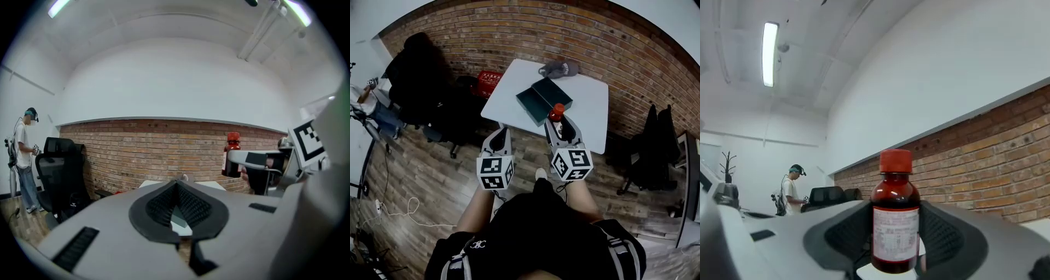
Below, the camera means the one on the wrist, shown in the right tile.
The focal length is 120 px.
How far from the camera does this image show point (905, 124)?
0.865 m

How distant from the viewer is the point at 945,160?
0.697 metres

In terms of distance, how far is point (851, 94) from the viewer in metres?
1.955

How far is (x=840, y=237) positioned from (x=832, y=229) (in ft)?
0.040

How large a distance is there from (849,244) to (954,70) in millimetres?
888

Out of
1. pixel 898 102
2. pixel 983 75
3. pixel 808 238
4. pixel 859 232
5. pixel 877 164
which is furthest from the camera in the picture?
pixel 877 164

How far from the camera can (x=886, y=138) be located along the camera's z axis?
102.7 cm

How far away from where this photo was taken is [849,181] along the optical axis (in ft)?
6.224

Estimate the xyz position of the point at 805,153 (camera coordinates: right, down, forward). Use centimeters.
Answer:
(-164.5, 29.6, 264.7)

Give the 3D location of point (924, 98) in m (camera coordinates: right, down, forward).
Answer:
(0.341, -0.297, 0.746)

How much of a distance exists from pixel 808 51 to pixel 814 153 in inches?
84.09

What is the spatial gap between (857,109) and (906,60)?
94.1 centimetres

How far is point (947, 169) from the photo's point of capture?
0.673m

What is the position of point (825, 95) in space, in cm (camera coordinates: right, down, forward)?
(-117.9, -105.3, 266.7)

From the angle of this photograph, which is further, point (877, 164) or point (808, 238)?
point (877, 164)

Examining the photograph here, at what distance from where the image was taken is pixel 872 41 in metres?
1.568

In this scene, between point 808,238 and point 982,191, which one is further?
point 982,191

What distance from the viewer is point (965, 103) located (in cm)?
51.2

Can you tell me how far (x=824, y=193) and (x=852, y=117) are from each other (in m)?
1.088

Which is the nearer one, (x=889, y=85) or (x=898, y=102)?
(x=898, y=102)

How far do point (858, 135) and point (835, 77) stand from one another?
1525mm

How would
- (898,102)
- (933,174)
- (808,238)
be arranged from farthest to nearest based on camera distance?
(898,102), (933,174), (808,238)

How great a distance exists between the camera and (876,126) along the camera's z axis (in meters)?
1.191
